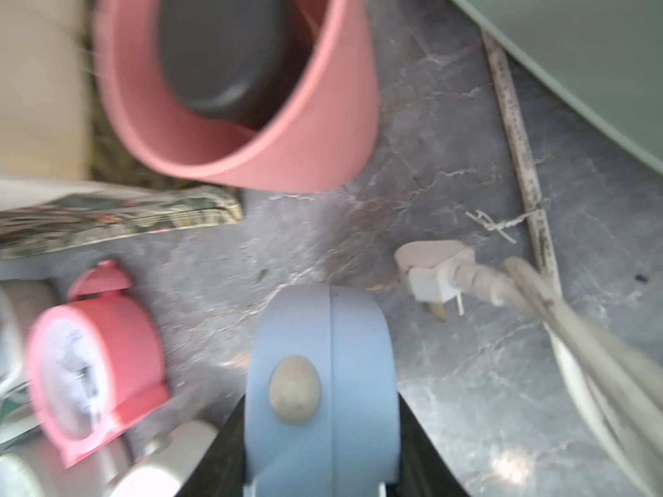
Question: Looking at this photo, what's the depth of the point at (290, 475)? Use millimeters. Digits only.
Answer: 67

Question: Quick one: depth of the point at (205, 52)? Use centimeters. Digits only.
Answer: 7

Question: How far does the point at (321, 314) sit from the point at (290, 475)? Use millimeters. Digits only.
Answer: 37

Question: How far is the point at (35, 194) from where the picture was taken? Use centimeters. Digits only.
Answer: 10

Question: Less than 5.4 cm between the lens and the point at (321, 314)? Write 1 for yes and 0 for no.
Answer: 0

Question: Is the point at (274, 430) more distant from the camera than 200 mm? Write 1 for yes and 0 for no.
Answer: 0

